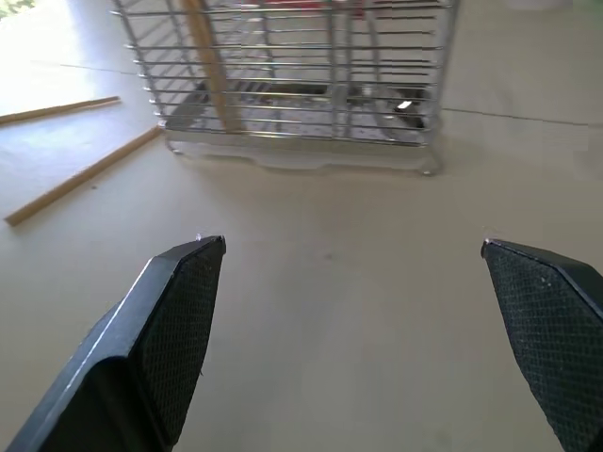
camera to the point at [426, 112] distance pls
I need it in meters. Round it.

0.29m

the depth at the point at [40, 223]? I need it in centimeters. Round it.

27cm

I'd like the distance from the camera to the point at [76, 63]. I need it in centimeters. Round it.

49cm

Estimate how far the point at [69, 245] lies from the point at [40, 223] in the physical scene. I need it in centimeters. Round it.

4cm

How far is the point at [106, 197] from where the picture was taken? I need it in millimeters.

285mm

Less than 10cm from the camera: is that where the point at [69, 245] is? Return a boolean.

False

